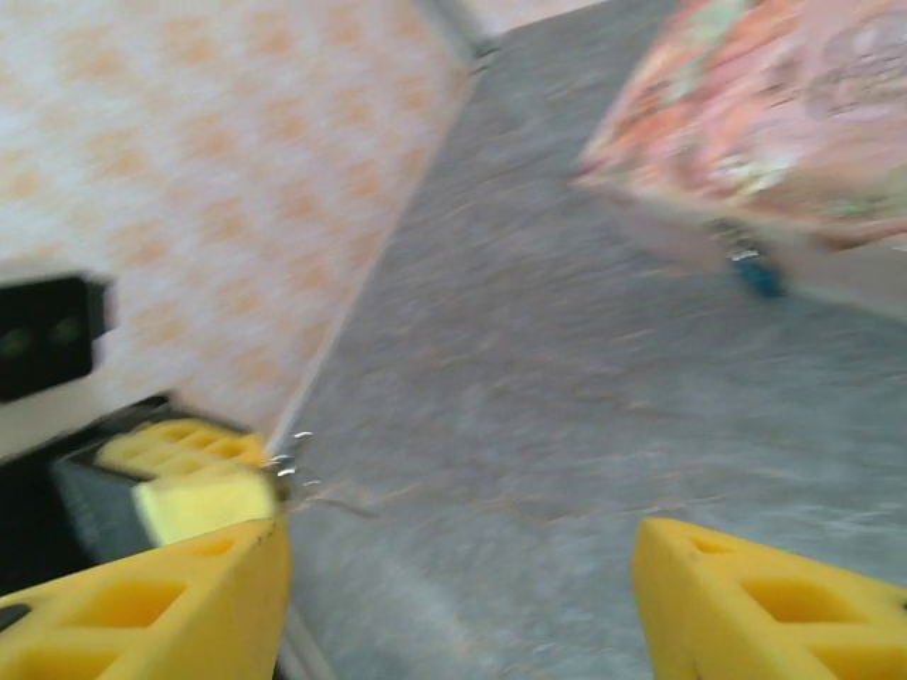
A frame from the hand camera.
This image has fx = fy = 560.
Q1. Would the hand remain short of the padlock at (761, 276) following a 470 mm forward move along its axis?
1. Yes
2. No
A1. 2. No

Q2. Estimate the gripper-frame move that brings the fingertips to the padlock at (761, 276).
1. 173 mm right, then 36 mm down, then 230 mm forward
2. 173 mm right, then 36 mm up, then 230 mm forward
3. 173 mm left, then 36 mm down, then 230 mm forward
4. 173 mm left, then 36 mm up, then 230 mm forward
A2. 1. 173 mm right, then 36 mm down, then 230 mm forward

